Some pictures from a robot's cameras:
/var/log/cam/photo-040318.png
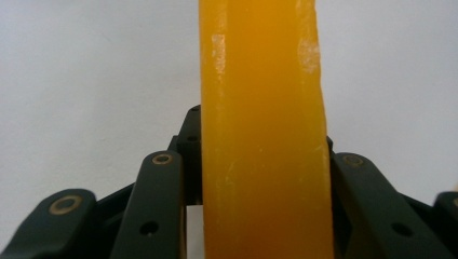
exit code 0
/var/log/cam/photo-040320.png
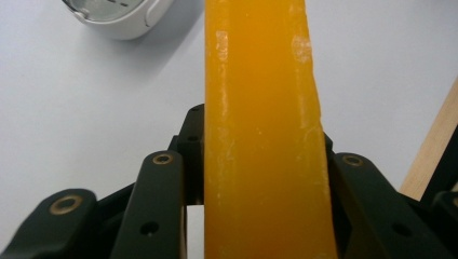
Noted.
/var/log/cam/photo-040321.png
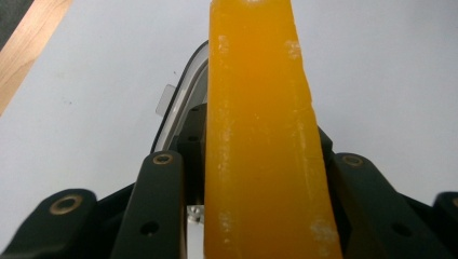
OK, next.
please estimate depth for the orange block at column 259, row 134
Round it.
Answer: 3 inches.
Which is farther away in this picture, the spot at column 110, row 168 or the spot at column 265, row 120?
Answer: The spot at column 110, row 168.
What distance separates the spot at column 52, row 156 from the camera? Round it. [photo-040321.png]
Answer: 8 inches.
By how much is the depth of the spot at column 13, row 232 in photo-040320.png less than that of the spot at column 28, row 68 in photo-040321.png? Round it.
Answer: 2 inches.
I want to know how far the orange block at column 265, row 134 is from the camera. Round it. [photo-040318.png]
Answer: 3 inches.
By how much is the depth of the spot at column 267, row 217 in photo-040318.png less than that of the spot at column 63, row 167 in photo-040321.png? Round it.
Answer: 6 inches.
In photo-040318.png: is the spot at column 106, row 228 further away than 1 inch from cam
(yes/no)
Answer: Yes.
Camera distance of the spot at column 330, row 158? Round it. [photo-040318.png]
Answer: 3 inches.
